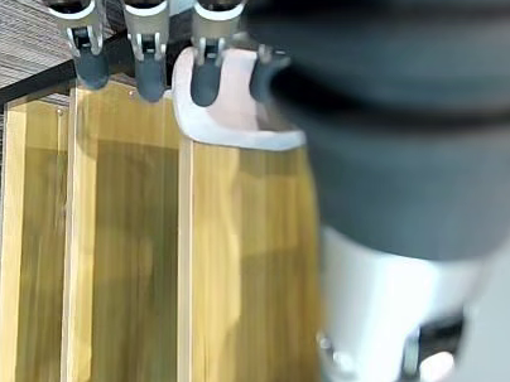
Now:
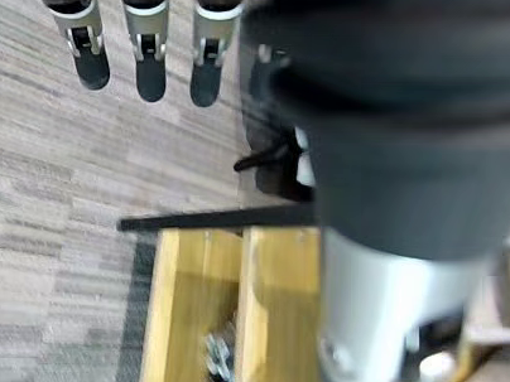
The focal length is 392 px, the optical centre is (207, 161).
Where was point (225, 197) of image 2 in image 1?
hidden
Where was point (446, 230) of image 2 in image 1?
on the gripper
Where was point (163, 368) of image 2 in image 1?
[25, 239]
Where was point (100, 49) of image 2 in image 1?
on the gripper
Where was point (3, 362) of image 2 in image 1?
out of view
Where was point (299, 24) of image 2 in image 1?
on the gripper
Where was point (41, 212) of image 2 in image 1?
out of view
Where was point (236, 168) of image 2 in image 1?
hidden
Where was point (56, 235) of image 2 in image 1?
out of view
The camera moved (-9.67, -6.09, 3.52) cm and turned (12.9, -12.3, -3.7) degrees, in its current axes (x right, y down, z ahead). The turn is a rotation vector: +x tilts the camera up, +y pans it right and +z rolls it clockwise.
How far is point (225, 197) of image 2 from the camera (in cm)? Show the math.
In image 1: hidden, so can't triangulate
Estimated depth ≈ 85.4 cm
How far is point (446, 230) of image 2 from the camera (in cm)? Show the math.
In image 1: it moves with the camera, so can't triangulate
Estimated depth ≈ 5.0 cm
